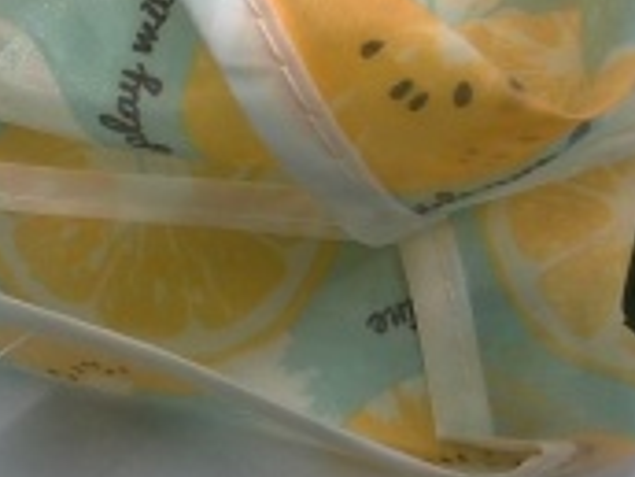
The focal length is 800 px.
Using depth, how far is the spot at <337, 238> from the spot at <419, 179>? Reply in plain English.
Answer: Going straight from the spot at <337, 238> to the spot at <419, 179> covers 3.6cm.
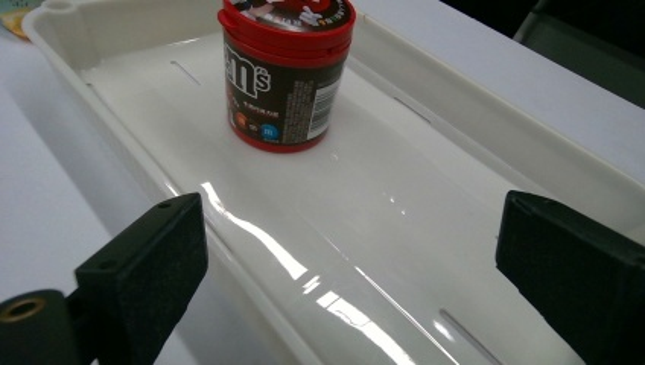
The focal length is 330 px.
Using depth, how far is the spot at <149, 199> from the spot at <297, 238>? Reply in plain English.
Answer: Going straight from the spot at <149, 199> to the spot at <297, 238> covers 7.5cm.
